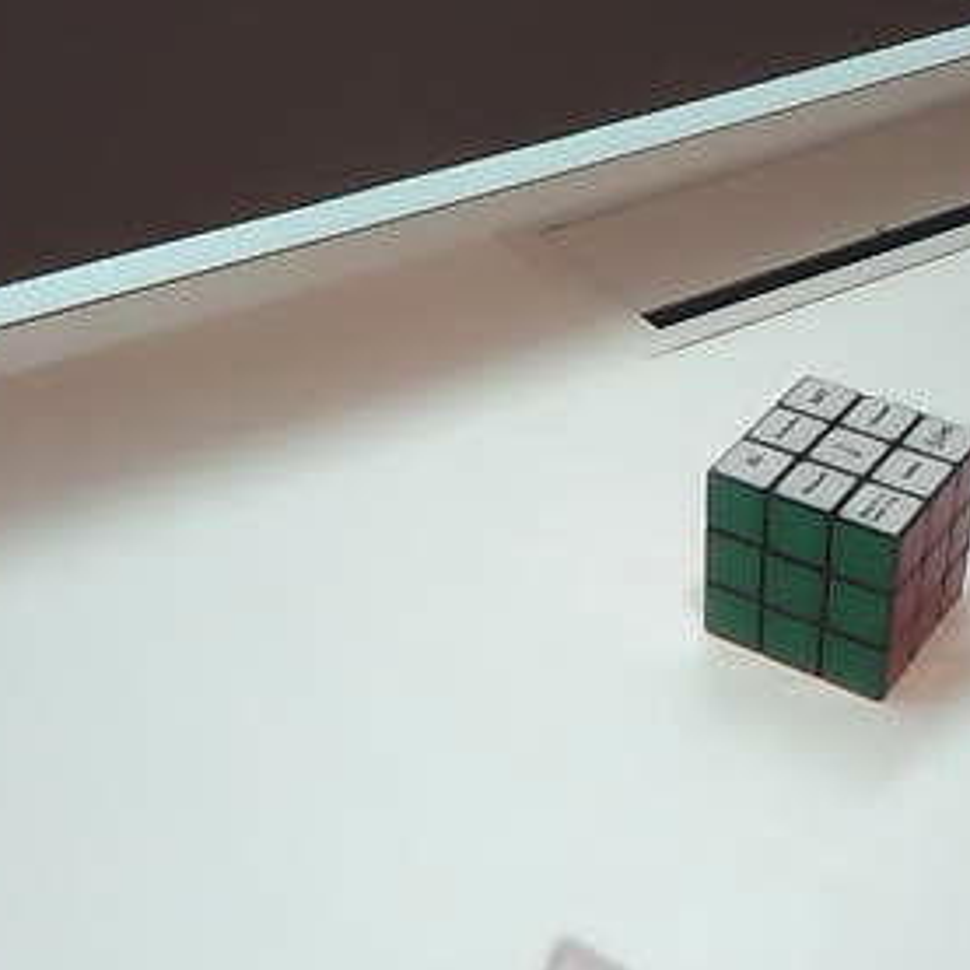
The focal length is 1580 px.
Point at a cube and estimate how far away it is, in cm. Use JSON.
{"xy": [845, 499], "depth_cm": 41.1}
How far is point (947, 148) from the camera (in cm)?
71.7
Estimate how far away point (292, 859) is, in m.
0.391
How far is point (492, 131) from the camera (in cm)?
65.5
